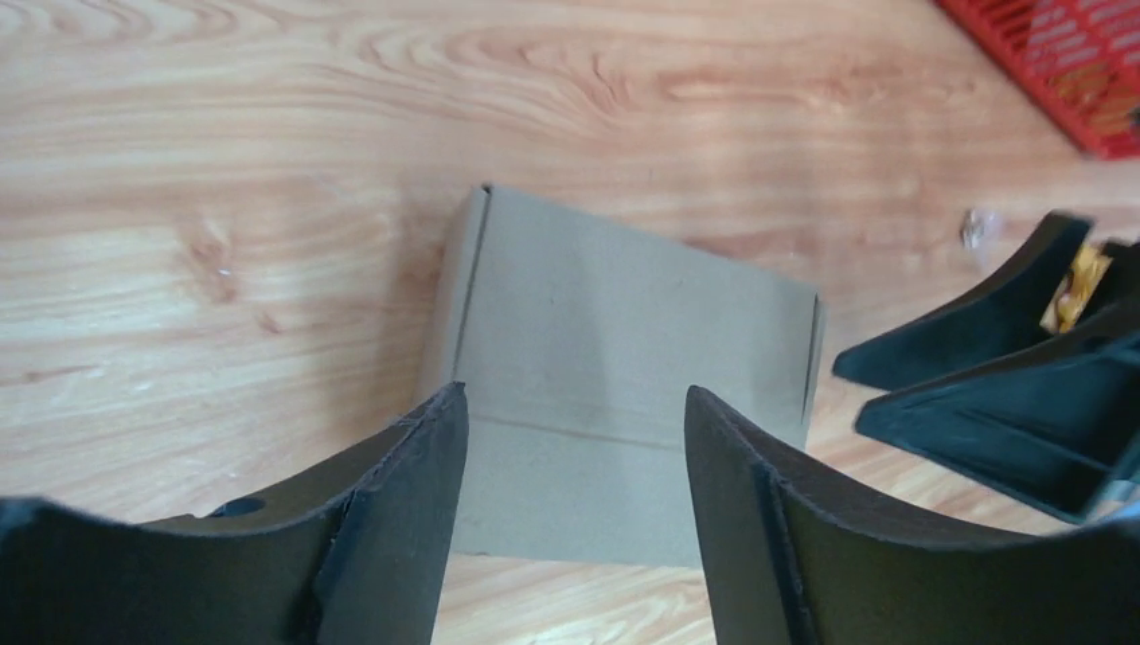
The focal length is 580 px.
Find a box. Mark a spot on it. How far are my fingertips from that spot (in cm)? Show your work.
Where the fingertips would meet: at (574, 396), depth ≈ 14.9 cm
Box: at (596, 316), depth ≈ 23.6 cm
Forward = object depth - fingertip depth = 23.6 - 14.9 = 8.7 cm
Right of the fingertips ≈ 0.8 cm
Down from the fingertips ≈ -2.2 cm
Total distance = sqrt(forward^2 + right^2 + down^2) = sqrt(8.7^2 + 0.8^2 + (-2.2)^2) = 9.0 cm
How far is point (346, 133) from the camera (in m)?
0.25
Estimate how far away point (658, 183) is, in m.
0.32
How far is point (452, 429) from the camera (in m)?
0.13
